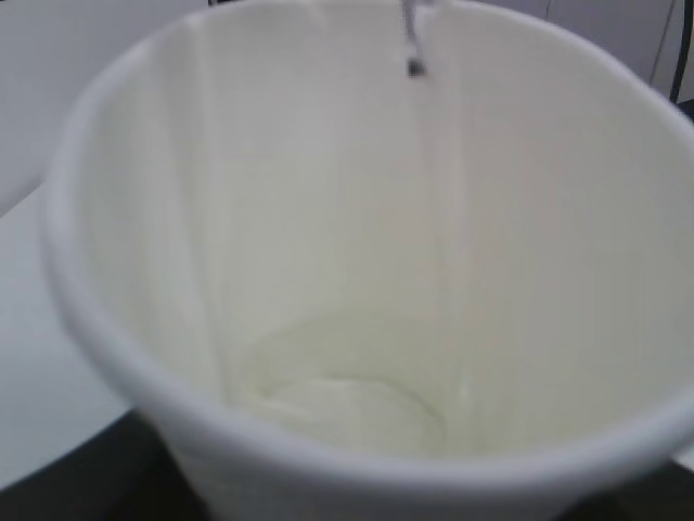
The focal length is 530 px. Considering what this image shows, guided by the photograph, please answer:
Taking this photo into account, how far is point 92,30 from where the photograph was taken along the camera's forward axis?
1.999ft

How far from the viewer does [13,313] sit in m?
0.42

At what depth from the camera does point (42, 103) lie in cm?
58.3

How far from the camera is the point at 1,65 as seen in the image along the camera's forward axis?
52.6 centimetres

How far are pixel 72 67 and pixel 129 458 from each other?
0.63m

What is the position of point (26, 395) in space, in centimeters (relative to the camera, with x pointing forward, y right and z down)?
(35.6, -21.2, 10.1)

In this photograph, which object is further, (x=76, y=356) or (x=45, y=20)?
(x=45, y=20)

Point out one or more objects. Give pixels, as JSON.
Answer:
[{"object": "stream", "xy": [411, 42]}]

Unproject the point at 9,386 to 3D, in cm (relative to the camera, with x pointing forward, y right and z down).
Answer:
(36.2, -22.7, 9.7)

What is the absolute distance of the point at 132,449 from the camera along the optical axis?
7.7 centimetres

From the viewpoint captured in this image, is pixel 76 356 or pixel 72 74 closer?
pixel 76 356

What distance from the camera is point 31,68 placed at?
0.56 metres

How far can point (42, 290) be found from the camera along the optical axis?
44.5 cm

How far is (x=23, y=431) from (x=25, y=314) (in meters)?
0.12

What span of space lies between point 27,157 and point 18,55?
0.11 meters

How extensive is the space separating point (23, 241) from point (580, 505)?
55.2 centimetres

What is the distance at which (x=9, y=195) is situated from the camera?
56.9 cm
